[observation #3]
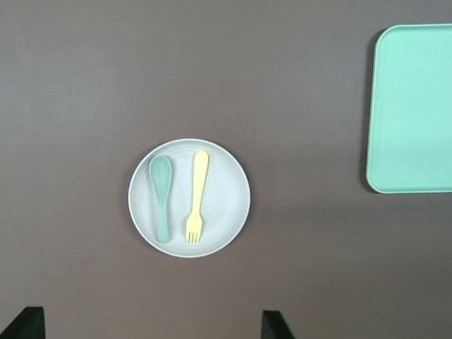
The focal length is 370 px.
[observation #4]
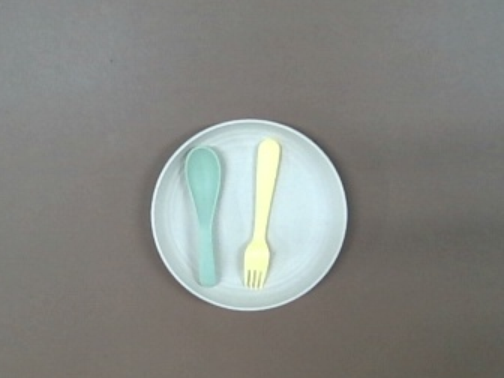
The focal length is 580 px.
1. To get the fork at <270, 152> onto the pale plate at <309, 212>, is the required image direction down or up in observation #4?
down
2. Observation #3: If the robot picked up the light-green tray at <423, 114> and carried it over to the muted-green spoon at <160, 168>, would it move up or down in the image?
down
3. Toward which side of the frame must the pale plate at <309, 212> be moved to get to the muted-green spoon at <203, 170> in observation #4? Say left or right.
left
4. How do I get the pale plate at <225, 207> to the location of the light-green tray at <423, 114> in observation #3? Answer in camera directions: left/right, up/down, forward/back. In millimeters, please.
321 mm to the right, 153 mm up and 29 mm back
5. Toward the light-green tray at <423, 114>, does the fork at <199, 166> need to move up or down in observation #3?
up
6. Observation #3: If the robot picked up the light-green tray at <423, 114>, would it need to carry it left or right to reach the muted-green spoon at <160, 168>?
left
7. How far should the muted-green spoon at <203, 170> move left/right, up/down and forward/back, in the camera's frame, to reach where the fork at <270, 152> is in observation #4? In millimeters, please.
69 mm to the right, 18 mm up and 3 mm back
